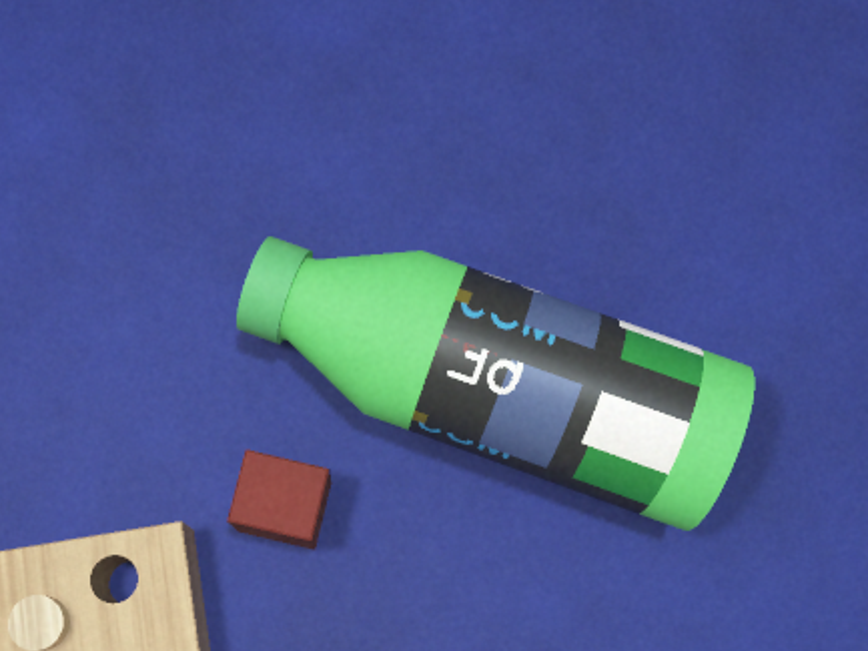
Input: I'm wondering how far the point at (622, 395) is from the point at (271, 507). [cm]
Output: 10 cm.
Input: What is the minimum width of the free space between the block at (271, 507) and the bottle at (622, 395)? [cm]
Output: 2 cm.
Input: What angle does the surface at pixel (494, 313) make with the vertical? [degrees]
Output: 71°.
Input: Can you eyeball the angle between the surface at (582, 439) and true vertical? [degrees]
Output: 51°.
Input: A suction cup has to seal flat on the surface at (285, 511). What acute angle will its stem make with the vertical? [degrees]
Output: 0°.
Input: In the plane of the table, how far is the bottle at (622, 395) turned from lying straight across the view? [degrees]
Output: 19°.
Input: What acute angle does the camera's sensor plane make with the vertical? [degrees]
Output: 73°.
